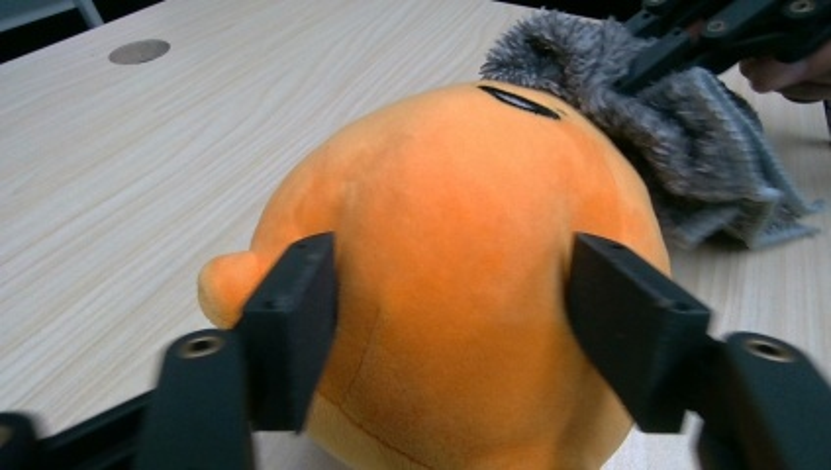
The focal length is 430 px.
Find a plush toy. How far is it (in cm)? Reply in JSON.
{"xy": [461, 243], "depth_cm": 8.6}
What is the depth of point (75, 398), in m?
0.162
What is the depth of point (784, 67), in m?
0.152
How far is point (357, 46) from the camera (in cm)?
36.7
